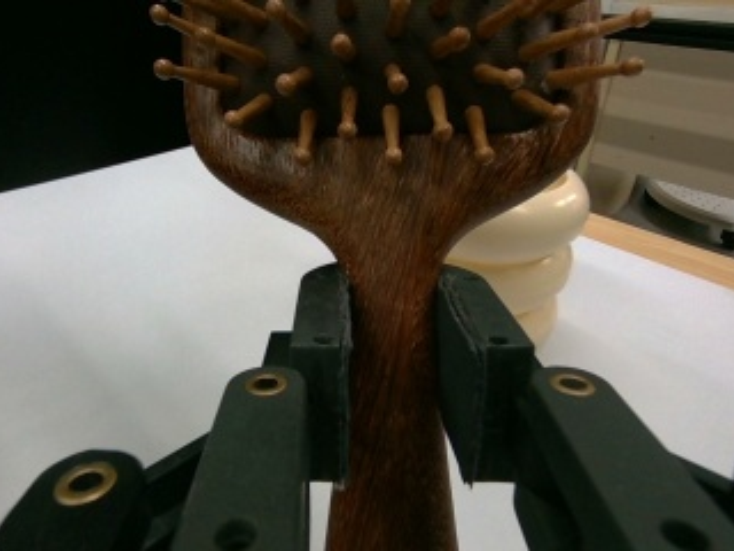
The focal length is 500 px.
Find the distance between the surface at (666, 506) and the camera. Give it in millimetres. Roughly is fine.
47 mm
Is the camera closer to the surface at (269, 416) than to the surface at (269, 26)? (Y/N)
Y
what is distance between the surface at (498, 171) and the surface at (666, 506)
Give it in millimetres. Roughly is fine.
53 mm
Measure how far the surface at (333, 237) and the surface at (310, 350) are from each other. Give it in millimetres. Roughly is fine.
24 mm
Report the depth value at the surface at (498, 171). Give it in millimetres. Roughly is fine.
83 mm
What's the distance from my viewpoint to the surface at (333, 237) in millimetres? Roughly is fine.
84 mm
